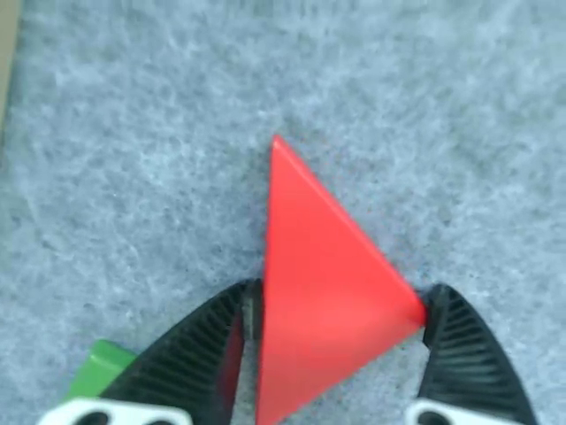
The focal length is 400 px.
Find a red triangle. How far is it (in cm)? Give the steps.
Pixel: (340, 305)
Edges: (265, 280), (411, 288)
Apparent size = sqrt((411 - 265)^2 + (288 - 280)^2) = 146 px
Physical size ≈ 3.9 cm
Depth = focal length * physical size / apparent size = 400 * 3.9 / 146 = 10.7 cm
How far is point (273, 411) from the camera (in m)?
0.119
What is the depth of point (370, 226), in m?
0.109
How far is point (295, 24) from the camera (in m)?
0.089
